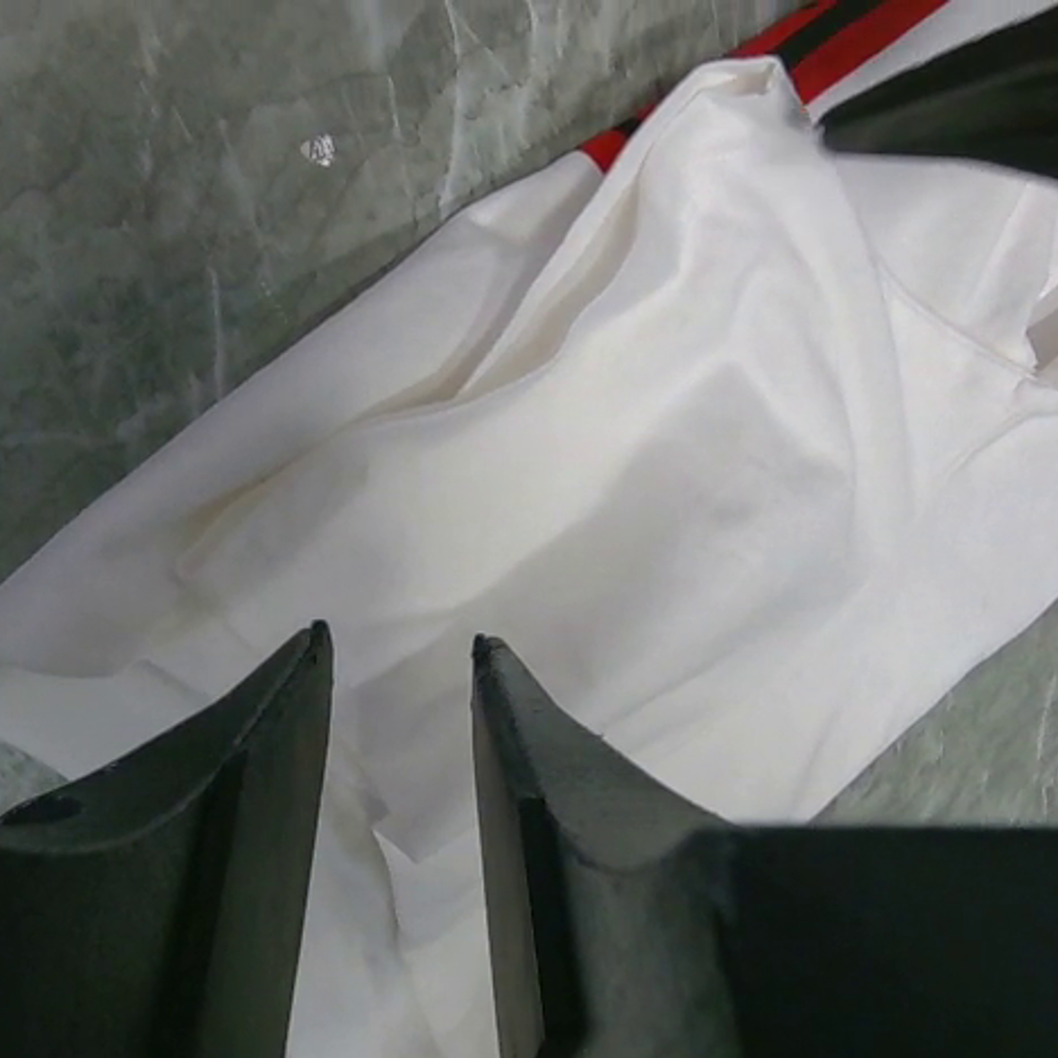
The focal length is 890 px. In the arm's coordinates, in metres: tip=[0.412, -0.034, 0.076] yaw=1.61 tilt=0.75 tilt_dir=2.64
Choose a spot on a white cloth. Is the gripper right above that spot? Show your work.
White cloth: at (751, 428)
Spot straight below the gripper: (300, 566)
Error right in the image: about 0.119 m
Error up in the image: about 0.026 m
Image right, in the arm's axes = (cos(yaw), sin(yaw)) = (cos(1.61), sin(1.61)) = (-0.039, 0.999)
Image up, in the arm's axes = (-sin(yaw), cos(yaw)) = (-0.999, -0.039)
Move = error right * image right + error up * image up = 0.119 * (-0.039, 0.999) + 0.026 * (-0.999, -0.039) = (-0.031, 0.118) m
Target = tip + move = (0.412, -0.034) + (-0.031, 0.118) = (0.381, 0.084) m
Distance to move = sqrt((-0.031)^2 + 0.118^2) = 0.122 m
Lined up (within 0.02 m)? 0.122 >= 0.02, so no
